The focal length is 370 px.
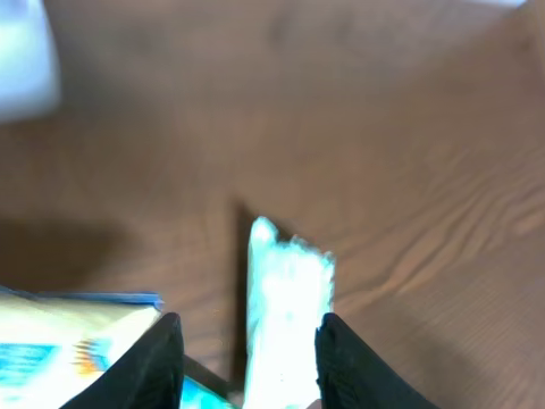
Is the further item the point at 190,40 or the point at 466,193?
the point at 466,193

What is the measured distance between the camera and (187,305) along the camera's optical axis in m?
0.246

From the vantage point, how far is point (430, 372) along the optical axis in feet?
1.162

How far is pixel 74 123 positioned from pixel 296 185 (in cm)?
17.7

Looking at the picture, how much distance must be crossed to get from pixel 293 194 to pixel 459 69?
13.68 inches

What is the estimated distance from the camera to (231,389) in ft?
0.817

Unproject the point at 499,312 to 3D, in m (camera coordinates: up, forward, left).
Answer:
(-0.123, 0.431, -0.255)

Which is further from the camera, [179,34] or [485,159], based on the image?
[485,159]

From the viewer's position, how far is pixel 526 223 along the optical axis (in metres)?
0.508

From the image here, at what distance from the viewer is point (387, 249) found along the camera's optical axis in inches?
14.13

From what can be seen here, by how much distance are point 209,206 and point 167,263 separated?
0.171 ft

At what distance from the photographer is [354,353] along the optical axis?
7.3cm

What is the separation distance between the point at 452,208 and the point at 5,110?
42.8 centimetres

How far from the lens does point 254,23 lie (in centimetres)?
33.4

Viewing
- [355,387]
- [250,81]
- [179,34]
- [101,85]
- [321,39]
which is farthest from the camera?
[321,39]

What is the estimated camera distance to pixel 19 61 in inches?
6.85

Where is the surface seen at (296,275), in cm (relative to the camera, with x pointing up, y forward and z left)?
(-4.8, 25.1, -1.6)

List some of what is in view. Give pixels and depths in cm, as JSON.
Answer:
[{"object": "mint pack", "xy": [285, 309], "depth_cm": 24.2}, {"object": "table", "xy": [426, 170], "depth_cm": 41.9}]
